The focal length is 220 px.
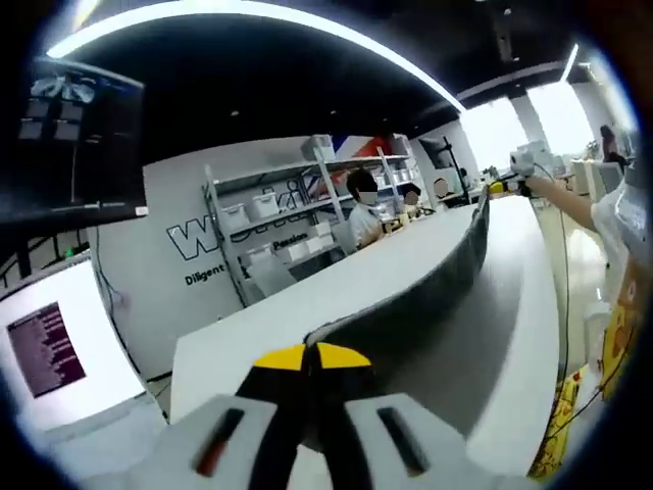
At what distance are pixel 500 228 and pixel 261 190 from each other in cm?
281.5

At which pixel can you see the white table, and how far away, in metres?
[337,291], 0.862 metres

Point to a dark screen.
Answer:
[77, 117]

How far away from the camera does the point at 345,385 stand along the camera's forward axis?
0.229ft

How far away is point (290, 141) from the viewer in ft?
10.97

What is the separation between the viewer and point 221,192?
2.41 metres

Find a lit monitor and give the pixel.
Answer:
(56, 347)

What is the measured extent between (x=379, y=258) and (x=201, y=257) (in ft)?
7.12

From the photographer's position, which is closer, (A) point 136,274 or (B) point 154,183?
(A) point 136,274

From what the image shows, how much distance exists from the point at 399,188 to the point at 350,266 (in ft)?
11.28

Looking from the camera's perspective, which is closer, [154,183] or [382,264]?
[382,264]

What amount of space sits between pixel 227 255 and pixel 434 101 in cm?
532.8

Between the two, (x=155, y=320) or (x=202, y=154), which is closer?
(x=155, y=320)

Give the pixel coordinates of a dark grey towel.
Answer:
(434, 281)

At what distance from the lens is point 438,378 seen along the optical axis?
0.24 meters

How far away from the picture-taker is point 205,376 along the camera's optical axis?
47.2cm

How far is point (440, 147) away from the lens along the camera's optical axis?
1.91 m

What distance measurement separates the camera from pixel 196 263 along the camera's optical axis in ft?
7.62

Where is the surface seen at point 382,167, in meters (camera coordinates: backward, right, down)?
(-4.266, 1.346, -1.671)

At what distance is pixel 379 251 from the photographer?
49.83 inches

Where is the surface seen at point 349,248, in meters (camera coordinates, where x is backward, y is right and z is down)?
(-1.967, 0.276, 0.024)
